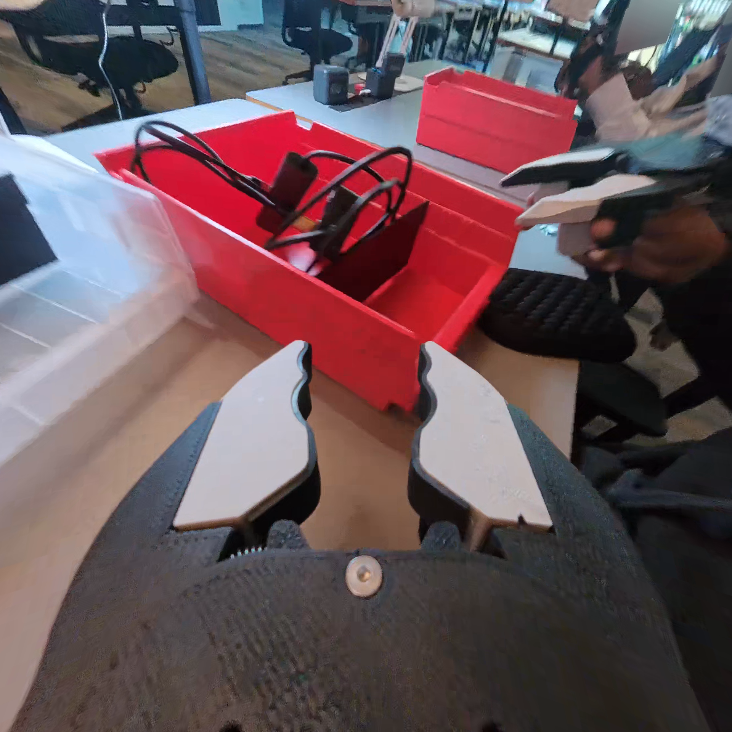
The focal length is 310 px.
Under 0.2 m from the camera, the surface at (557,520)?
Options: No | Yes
Yes
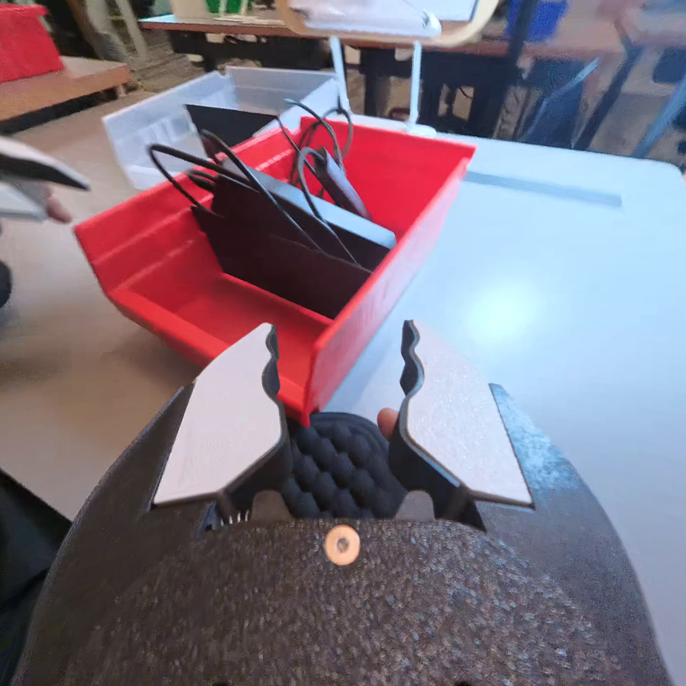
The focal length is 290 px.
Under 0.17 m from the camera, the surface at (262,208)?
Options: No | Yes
No
